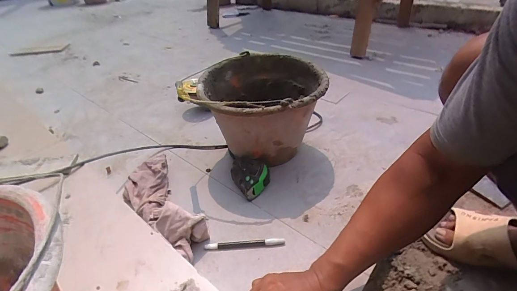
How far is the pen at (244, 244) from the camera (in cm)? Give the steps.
Edge pixels: (204, 247), (285, 241)
Physical size parallel to the image plane ≈ 14.9 cm
Size in the image = √((285 - 204)² + (247 - 241)²) = 81 px
Focal length ≈ 280 px
Depth = focal length × physical size / size in the image = 280 × 14.9 / 81 = 51.5 cm
